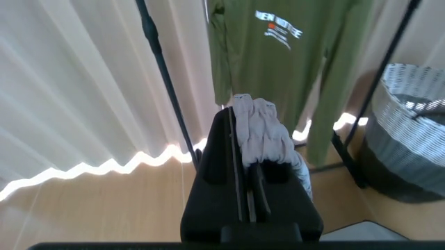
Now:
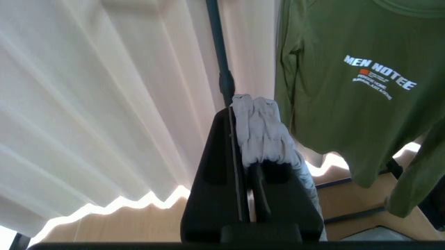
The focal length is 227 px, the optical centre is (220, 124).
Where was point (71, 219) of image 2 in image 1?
[33, 182]
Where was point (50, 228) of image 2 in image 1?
[11, 189]
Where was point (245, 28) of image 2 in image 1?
out of view
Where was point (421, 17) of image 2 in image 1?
out of view
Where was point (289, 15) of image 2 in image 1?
out of view
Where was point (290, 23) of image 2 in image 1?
out of view
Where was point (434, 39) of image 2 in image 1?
out of view
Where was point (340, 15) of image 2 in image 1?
out of view
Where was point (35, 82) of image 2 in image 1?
out of view
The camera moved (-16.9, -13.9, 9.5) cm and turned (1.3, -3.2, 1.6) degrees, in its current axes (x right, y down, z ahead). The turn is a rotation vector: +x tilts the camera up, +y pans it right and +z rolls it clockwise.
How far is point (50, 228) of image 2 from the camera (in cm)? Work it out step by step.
Same point in image 1: (11, 189)
Lens distortion: small
With the camera's turn undone = (11, 189) rotated by (-1.3, 3.2, -1.6) degrees = (34, 197)
Disparity in y = 197 - 228 = -31 px
Pixels from centre = 197 - 124 = 73 px
Depth = (focal length × move down - pixels from centre × move ahead) / disparity = (227 × (-13.9) - 73 × 9.5) / (-31) = (-3155.3 - 693.5) / (-31) = -3848.8 / (-31) = 124.2 cm
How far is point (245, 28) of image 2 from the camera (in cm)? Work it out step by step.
Same point in image 1: out of view, so can't triangulate
Depth by eye ≈ 55.3 cm
